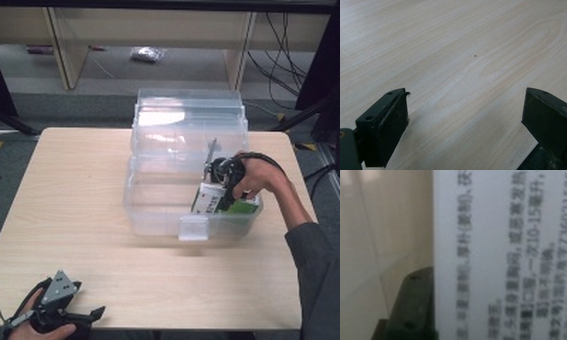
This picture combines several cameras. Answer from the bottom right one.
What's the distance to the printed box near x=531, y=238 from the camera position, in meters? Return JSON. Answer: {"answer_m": 0.061}
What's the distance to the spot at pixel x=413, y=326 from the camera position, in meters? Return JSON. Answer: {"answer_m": 0.077}
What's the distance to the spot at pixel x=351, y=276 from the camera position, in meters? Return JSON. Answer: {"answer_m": 0.177}
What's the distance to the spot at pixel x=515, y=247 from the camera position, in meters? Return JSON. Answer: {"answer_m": 0.062}
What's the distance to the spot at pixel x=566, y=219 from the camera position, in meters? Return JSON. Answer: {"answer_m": 0.062}
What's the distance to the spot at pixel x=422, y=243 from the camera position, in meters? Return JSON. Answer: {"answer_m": 0.173}
